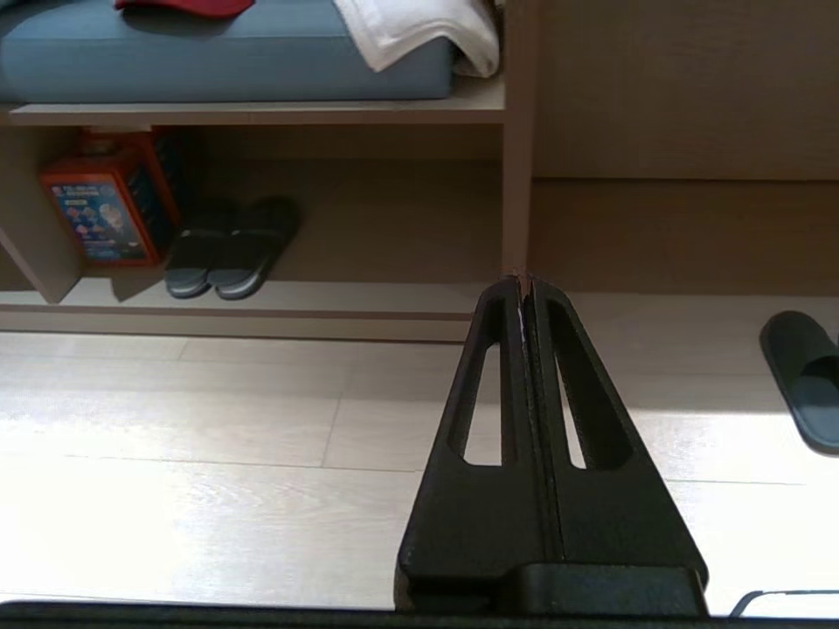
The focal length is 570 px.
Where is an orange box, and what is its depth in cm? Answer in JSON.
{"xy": [100, 189], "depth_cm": 94.9}
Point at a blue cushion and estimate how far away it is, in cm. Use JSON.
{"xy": [57, 51], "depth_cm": 70.2}
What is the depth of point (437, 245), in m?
1.077
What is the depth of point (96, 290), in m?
1.019
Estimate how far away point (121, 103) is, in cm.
74.0
